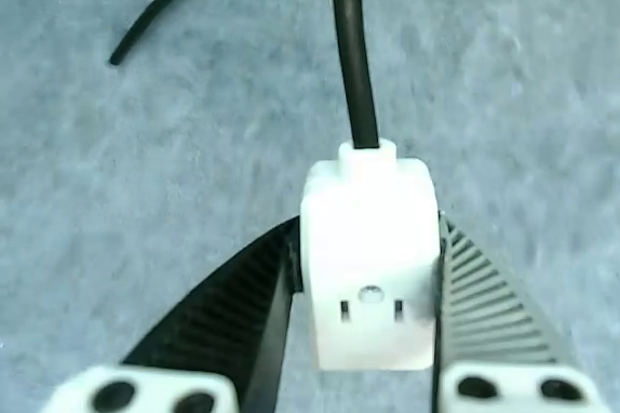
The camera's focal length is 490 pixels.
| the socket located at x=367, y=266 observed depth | 11 centimetres. |
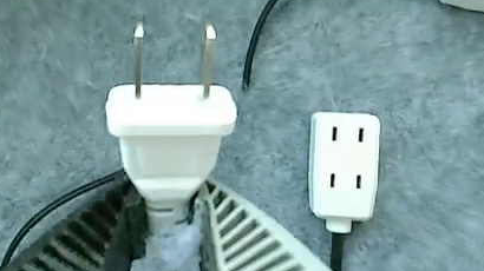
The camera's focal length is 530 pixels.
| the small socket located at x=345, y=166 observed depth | 25 centimetres. |
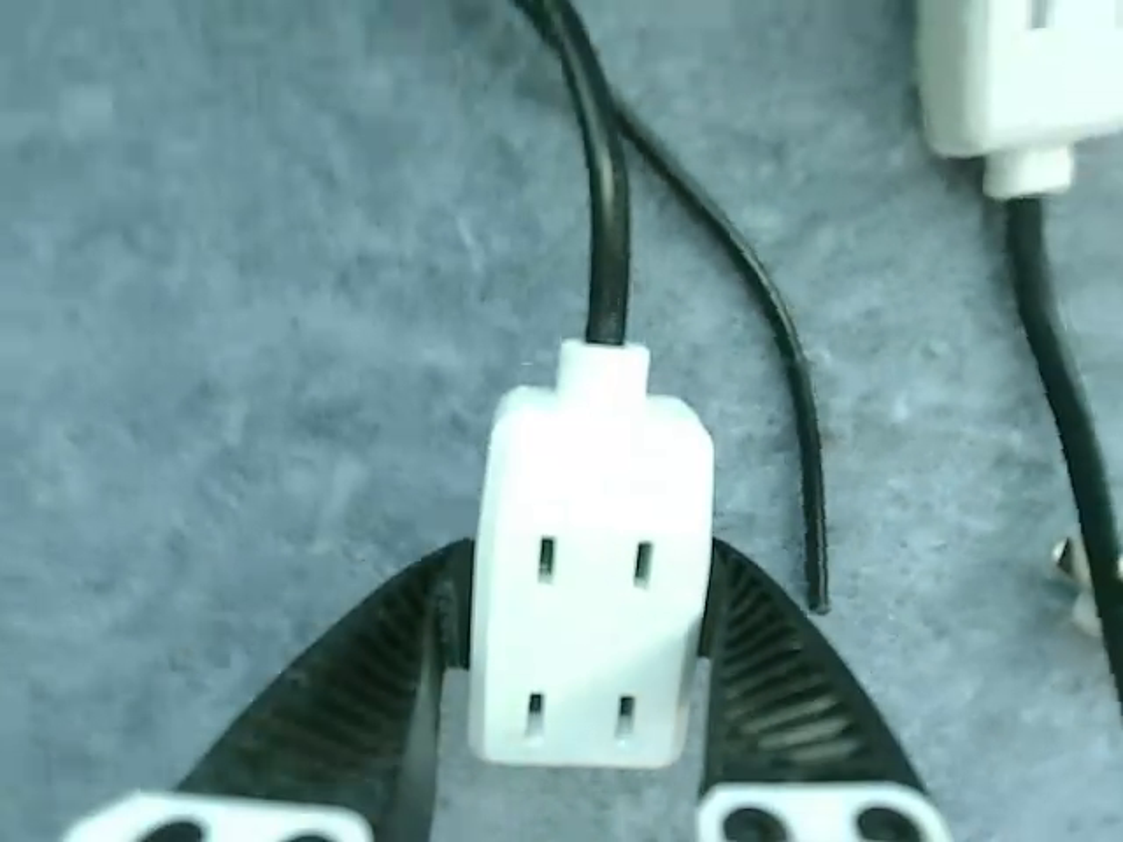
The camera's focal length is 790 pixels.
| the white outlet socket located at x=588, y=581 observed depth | 11 centimetres. |
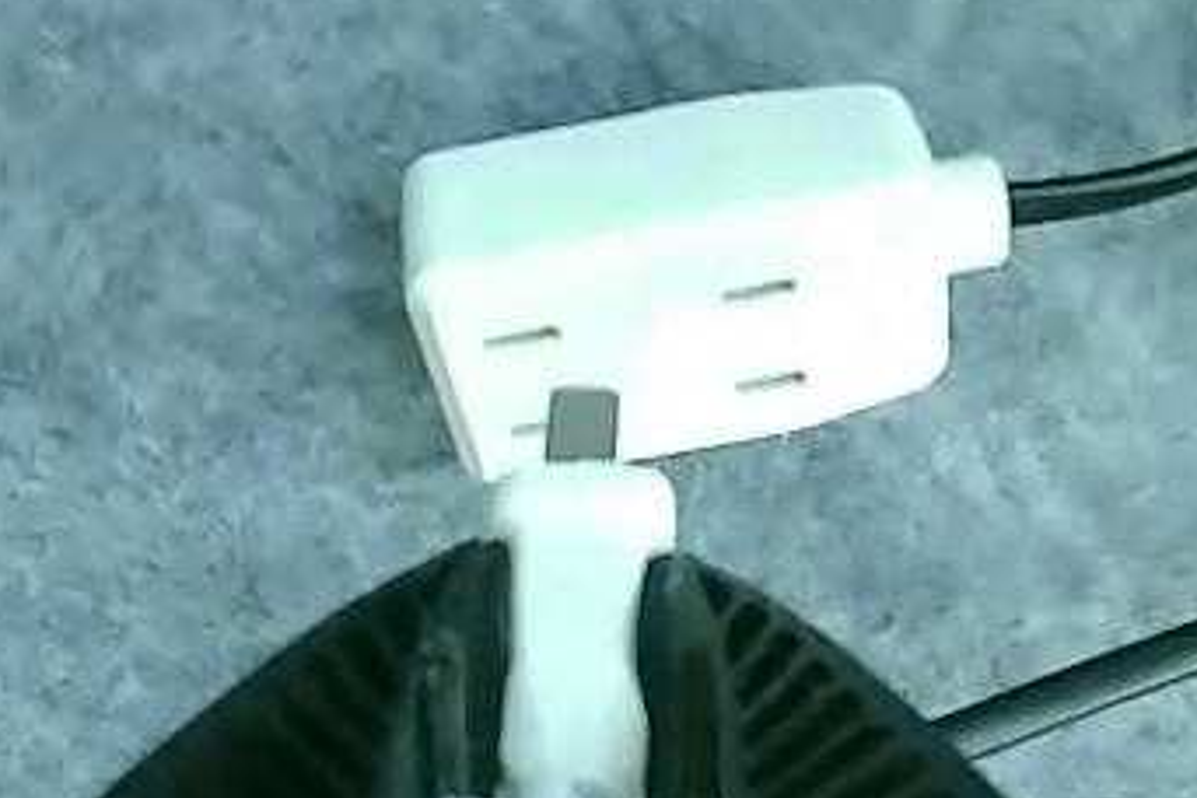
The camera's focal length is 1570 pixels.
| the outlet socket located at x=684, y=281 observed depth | 14 centimetres. |
